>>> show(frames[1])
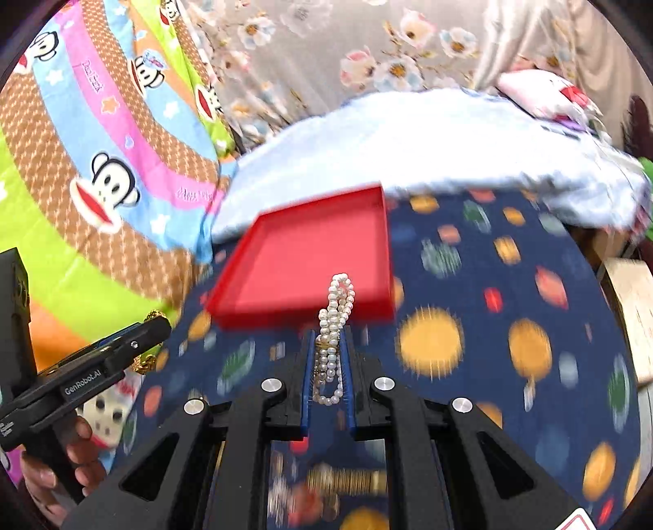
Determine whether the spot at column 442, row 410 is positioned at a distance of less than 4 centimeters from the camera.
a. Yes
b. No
b
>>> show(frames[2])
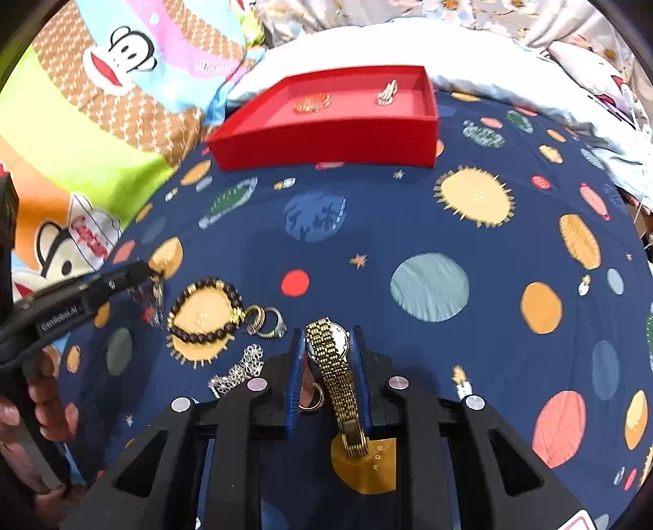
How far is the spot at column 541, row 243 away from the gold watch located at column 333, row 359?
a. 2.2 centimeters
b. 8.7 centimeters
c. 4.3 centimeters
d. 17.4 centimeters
d
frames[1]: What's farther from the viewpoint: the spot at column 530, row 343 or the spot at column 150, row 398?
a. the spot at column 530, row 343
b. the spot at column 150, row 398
b
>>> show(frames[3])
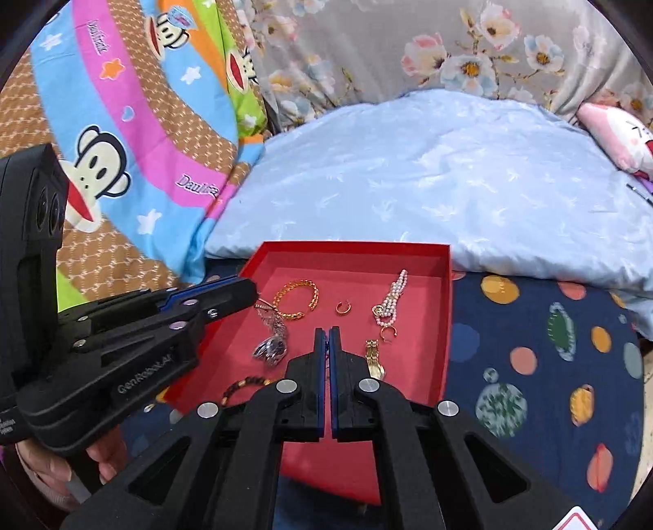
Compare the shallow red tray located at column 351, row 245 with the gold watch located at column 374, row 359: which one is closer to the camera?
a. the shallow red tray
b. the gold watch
b
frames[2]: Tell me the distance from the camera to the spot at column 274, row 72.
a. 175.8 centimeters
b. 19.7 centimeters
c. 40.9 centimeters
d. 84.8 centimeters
c
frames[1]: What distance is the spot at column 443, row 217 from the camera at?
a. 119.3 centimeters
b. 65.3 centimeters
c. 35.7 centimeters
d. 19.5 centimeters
c
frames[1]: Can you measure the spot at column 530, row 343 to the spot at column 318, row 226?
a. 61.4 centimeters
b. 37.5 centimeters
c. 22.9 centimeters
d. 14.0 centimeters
b
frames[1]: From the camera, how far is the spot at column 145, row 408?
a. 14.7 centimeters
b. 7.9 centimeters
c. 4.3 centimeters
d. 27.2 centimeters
d
